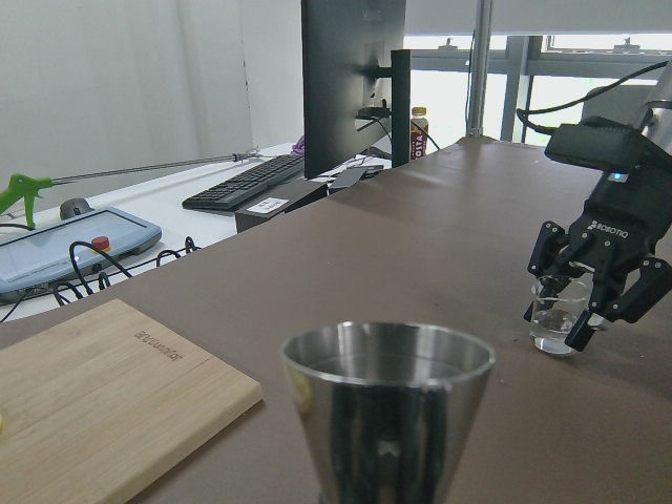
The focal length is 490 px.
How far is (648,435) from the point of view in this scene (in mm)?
374

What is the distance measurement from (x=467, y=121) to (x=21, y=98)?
2.030 m

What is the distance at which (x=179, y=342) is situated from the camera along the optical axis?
18.60 inches

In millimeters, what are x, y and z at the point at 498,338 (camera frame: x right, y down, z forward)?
(163, 84, 492)

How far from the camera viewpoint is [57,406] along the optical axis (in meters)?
0.399

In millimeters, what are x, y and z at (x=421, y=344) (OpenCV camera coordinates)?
(42, 44, 240)

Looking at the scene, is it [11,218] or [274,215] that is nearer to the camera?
[274,215]

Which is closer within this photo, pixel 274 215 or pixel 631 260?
pixel 631 260

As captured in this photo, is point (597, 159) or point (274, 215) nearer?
point (597, 159)

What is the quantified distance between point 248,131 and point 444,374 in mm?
2299

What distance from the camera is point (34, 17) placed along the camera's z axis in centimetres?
215.5

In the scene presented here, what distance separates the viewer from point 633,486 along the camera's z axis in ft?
1.096

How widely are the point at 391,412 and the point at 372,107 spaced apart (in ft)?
3.263

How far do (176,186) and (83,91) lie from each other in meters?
1.496

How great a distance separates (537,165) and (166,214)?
2.722 ft

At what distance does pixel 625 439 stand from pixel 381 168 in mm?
963

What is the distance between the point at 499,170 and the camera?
1.020 m

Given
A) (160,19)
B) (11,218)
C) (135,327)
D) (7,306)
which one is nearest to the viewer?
(135,327)

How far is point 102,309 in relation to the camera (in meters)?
0.533

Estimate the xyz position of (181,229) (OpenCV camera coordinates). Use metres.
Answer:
(-0.331, -0.054, 1.041)

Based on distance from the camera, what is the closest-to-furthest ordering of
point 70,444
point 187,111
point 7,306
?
1. point 70,444
2. point 7,306
3. point 187,111

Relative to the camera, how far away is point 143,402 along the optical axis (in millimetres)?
401

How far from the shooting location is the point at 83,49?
2357 millimetres
